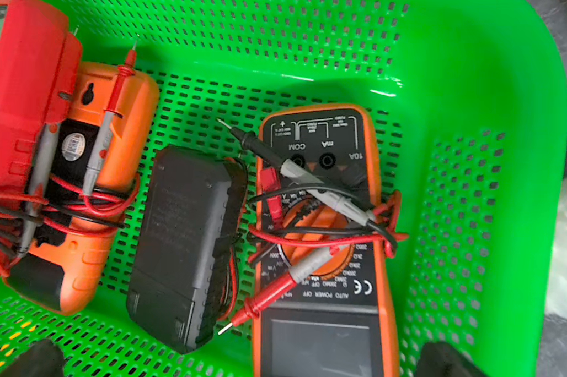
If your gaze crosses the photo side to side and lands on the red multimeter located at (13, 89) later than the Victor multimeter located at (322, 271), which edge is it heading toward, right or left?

left

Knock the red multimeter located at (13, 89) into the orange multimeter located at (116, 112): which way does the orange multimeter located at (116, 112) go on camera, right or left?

right

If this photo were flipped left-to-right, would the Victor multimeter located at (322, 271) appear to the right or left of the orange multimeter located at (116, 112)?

left

